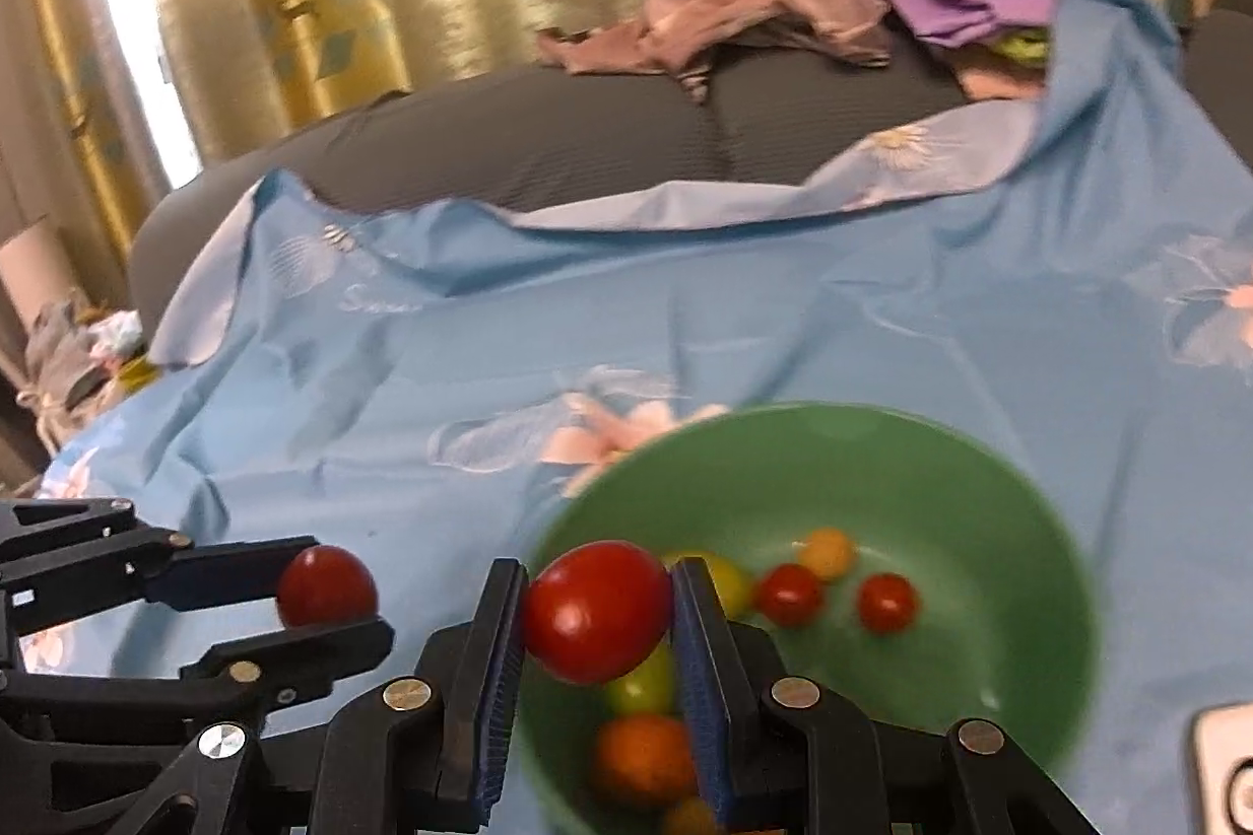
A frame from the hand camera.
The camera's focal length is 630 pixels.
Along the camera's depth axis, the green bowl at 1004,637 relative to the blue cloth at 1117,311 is closer.
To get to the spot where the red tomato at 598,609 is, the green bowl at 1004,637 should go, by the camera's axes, 0.162 m to the left, 0.054 m up and 0.092 m back.
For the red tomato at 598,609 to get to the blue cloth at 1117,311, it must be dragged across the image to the right.
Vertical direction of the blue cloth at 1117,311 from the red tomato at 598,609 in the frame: up
